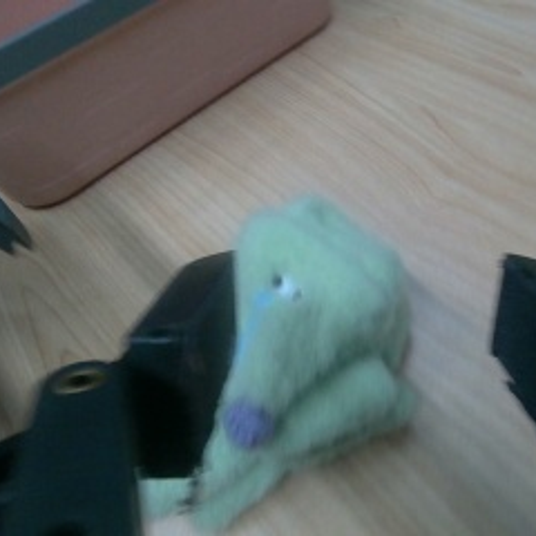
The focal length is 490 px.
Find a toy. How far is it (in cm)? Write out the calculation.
Pixel: (318, 396)
Opposite edges: (255, 501), (363, 231)
Span in pixels = √((363 − 255)² + (501 − 231)²) = 291 px
Actual span ≈ 10.4 cm
Distance from the camera = focal length × actual span / span in pixels = 490 × 10.4 / 291 = 17.5 cm
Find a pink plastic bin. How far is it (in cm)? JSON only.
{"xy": [48, 83], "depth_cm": 22.9}
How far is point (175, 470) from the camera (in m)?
0.08
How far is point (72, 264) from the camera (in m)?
0.25
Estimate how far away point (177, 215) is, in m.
0.26
